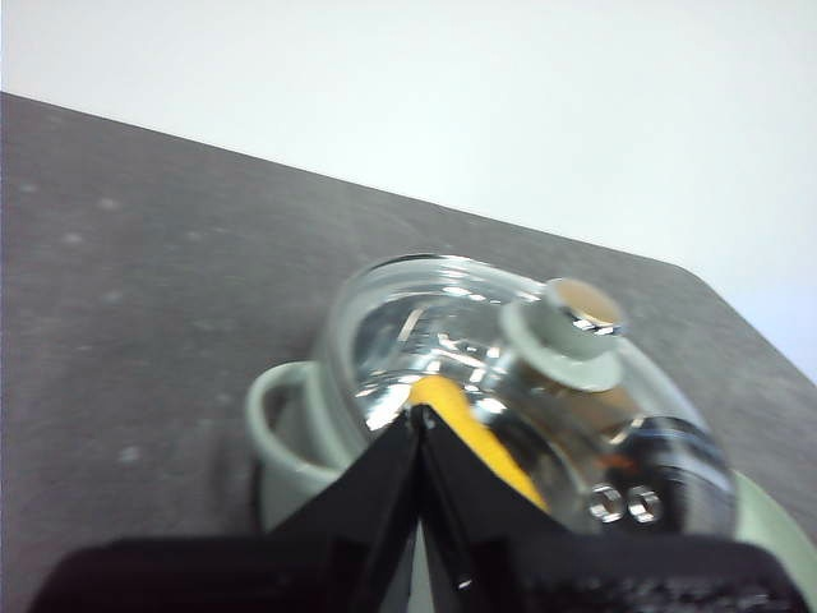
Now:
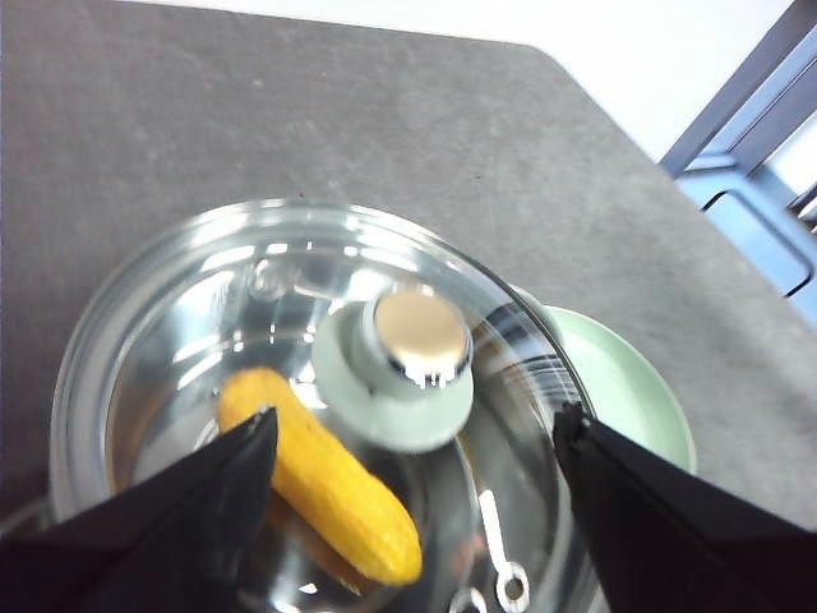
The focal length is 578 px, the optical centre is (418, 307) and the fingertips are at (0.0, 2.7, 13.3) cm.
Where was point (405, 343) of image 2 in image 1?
[577, 307]
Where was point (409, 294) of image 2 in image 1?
[581, 288]
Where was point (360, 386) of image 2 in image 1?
[536, 340]
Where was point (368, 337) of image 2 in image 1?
[550, 298]
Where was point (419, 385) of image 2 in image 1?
[584, 332]
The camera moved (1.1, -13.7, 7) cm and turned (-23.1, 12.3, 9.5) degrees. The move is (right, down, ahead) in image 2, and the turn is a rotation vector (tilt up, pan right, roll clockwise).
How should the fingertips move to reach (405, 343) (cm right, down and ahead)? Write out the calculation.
Same point in image 1: (577, 307)
Lens distortion: small
Corrected for the turn = (577, 307) rotated by (23.1, -12.3, -9.5) degrees = (434, 47)
Disparity in y = 47 − 343 = -296 px
Pixels from centre = 47 − 307 = -260 px
Depth = (focal length × move down − pixels from centre × move ahead) ÷ disparity = (578 × (-13.7) − (-260) × 7) ÷ (-296) = (-7918.6 − (-1820)) ÷ (-296) = -6098.6 ÷ (-296) = 20.6 cm
Right of the camera = (x − centre x) × depth ÷ focal length = (405 − 418) × 20.6 ÷ 578 = -0.5 cm
Down from the camera = (y − centre y) × depth ÷ focal length = (343 − 307) × 20.6 ÷ 578 = 1.3 cm
Offset = (right, down, depth) − fingertips = (-0.5, 1.3, 20.6) − (0.0, 2.7, 13.3) = (-0.5, -1.4, 7.3) cm
Is that point where the fingertips would close? no
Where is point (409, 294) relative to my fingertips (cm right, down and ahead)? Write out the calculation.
Same point in image 1: (581, 288)
Lens distortion: small
Corrected for the turn = (581, 288) rotated by (23.1, -12.3, -9.5) degrees = (436, 24)
Disparity in y = 24 − 294 = -270 px
Pixels from centre = 24 − 307 = -283 px
Depth = (focal length × move down − pixels from centre × move ahead) ÷ disparity = (578 × (-13.7) − (-283) × 7) ÷ (-270) = (-7918.6 − (-1981)) ÷ (-270) = -5937.6 ÷ (-270) = 22.0 cm
Right of the camera = (x − centre x) × depth ÷ focal length = (409 − 418) × 22.0 ÷ 578 = -0.3 cm
Down from the camera = (y − centre y) × depth ÷ focal length = (294 − 307) × 22.0 ÷ 578 = -0.5 cm
Offset = (right, down, depth) − fingertips = (-0.3, -0.5, 22.0) − (0.0, 2.7, 13.3) = (-0.3, -3.2, 8.7) cm
Is that point where the fingertips would close? no
